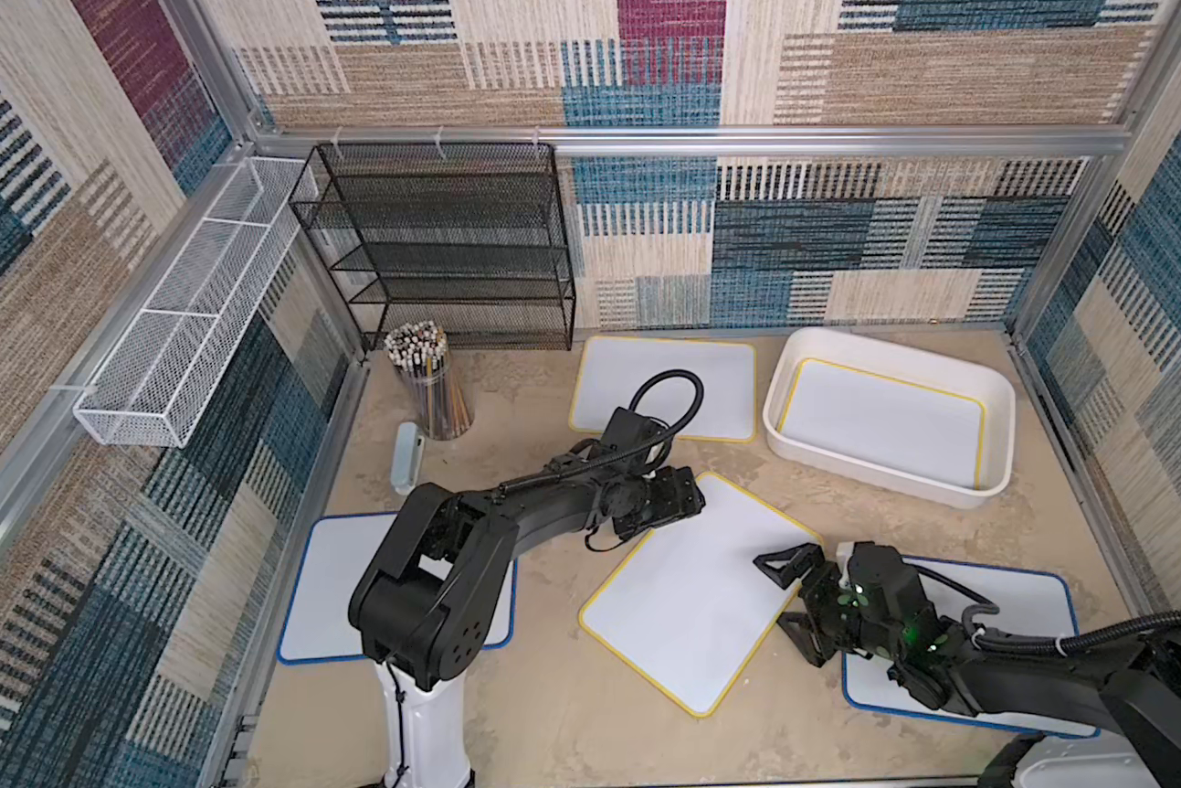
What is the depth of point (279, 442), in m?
1.032
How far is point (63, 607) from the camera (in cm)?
66.0
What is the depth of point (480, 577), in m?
0.513
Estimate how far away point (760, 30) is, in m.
0.866
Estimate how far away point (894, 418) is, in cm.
110.8
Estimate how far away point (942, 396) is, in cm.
112.4
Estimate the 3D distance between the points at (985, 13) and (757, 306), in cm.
54.2
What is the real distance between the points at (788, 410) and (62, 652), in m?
0.923
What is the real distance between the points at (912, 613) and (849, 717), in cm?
22.1
